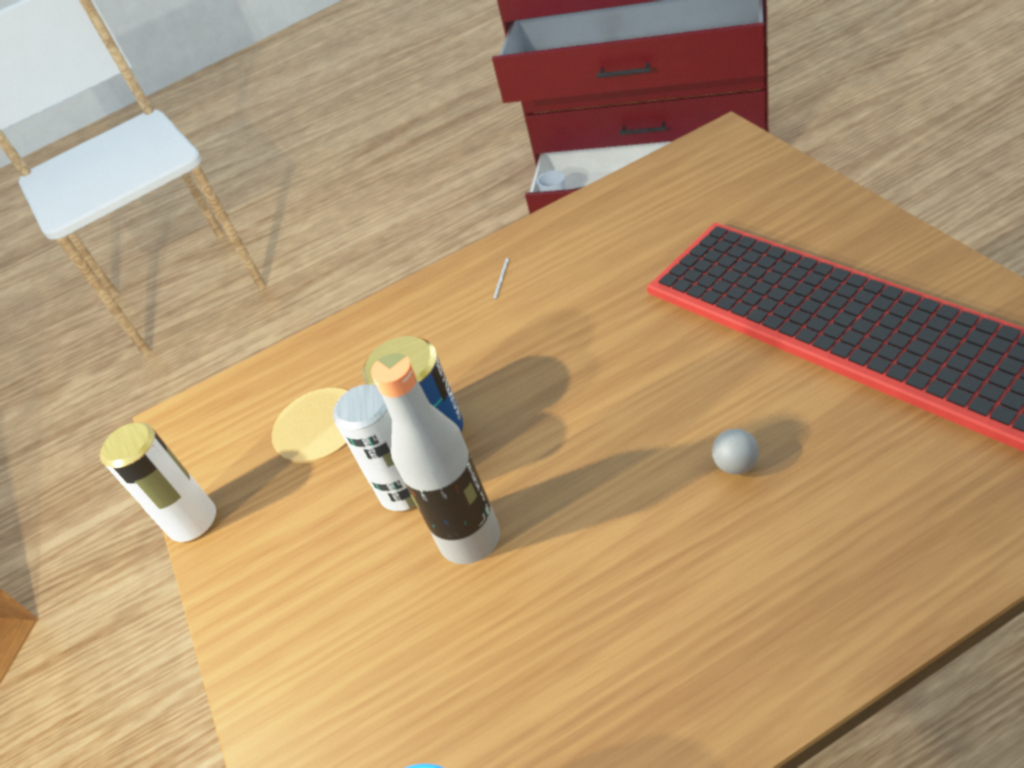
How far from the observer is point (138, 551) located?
6.636 feet

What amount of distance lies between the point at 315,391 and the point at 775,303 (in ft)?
1.689

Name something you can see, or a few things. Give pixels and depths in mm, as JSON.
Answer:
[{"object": "coaster", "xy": [309, 428], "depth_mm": 956}, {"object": "keyboard", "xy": [857, 327], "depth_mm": 862}]

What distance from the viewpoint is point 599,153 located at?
8.475ft

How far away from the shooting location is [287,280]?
2.626 meters

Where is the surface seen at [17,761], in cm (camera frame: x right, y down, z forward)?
(-97.6, 74.5, 172.0)

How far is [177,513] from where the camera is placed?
855mm

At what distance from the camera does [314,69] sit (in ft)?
11.828

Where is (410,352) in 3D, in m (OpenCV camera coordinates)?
(-0.098, -0.030, 0.843)

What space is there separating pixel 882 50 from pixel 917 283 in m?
2.209

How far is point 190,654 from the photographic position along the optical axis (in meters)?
1.799

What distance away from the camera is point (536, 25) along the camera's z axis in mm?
2337

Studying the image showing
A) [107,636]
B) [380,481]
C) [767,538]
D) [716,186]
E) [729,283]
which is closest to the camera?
[767,538]

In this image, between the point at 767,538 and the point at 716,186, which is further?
the point at 716,186

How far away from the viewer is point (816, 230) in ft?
3.272

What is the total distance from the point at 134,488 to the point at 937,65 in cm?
266.6

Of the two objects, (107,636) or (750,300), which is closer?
(750,300)

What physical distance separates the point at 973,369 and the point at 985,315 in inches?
3.02
